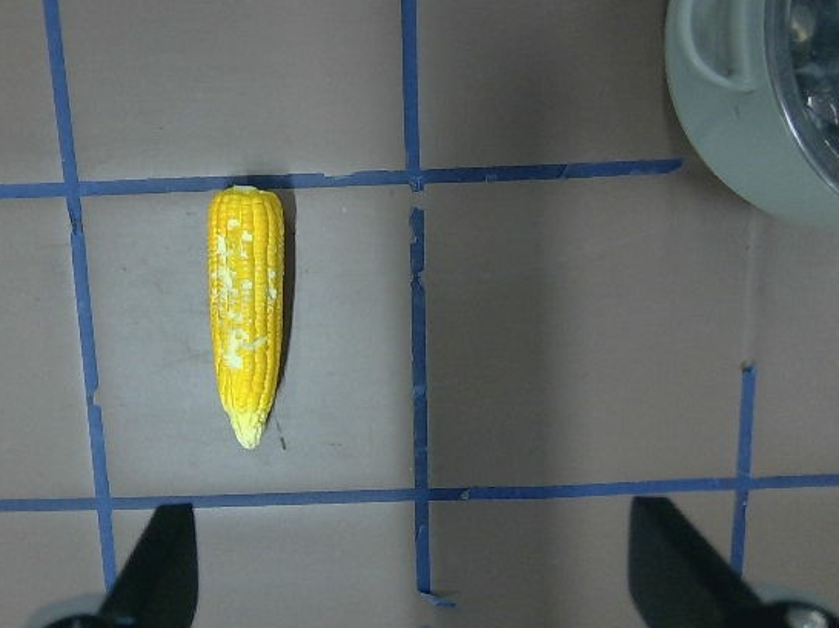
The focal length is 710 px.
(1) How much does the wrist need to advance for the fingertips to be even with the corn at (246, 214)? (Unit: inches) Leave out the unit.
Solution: 12
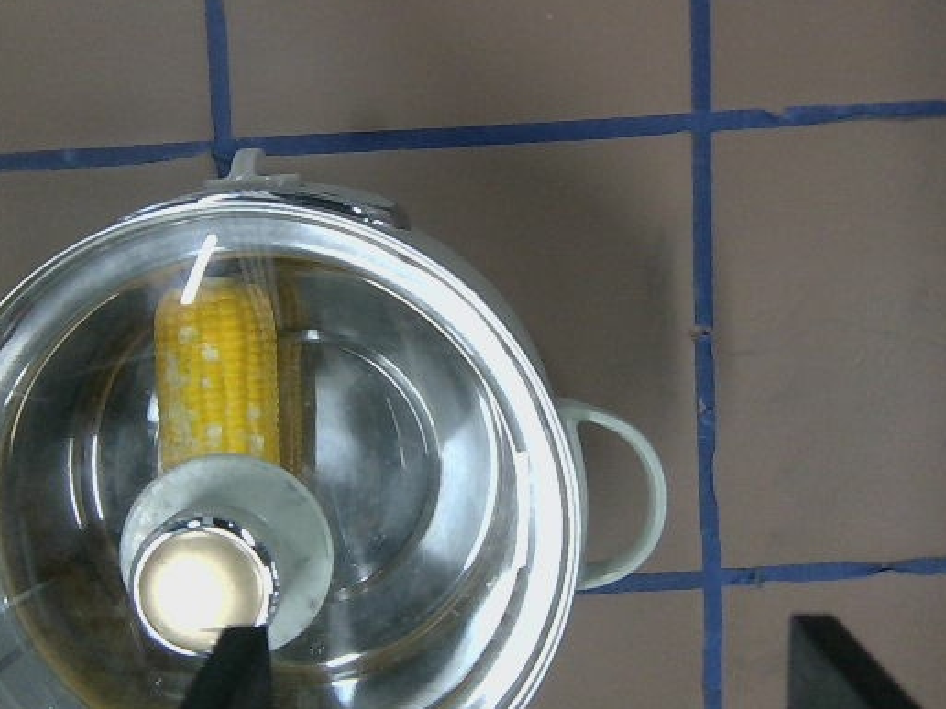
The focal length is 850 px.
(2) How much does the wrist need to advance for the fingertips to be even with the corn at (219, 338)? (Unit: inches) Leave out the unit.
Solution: 7
